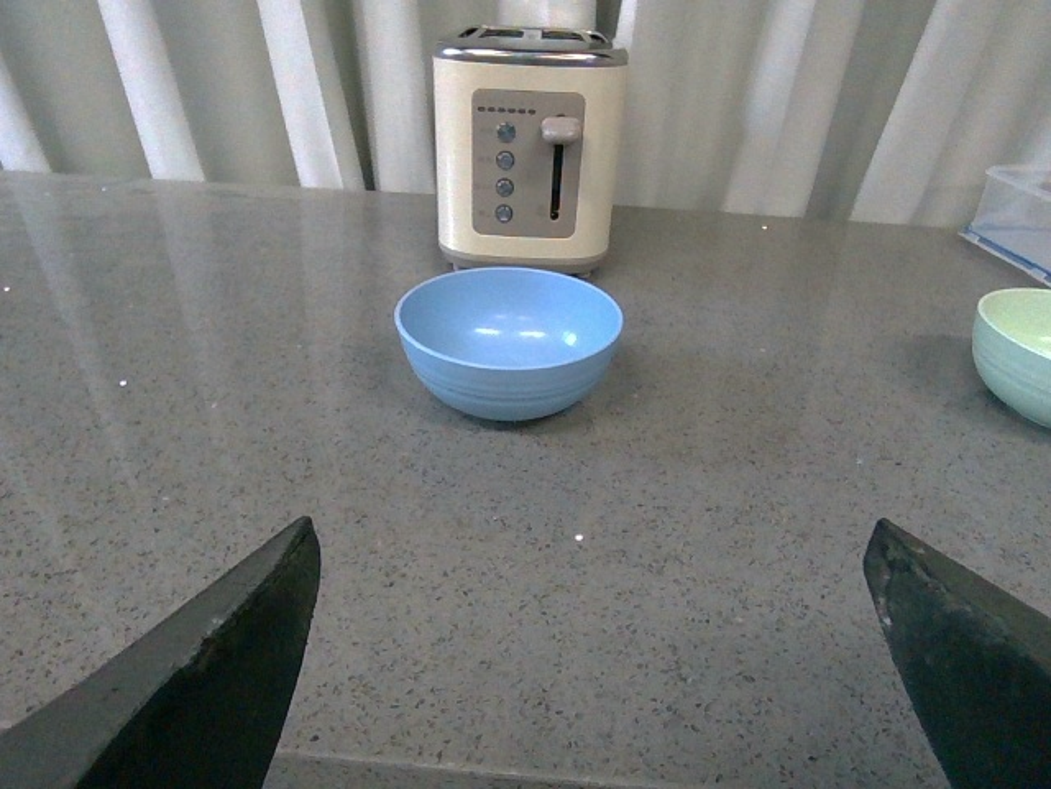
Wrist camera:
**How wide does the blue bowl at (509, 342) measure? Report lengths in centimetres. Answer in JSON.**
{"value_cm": 11.8}

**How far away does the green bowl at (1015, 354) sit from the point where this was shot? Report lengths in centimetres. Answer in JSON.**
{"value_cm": 37.9}

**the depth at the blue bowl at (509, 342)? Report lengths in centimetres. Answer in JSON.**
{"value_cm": 44.9}

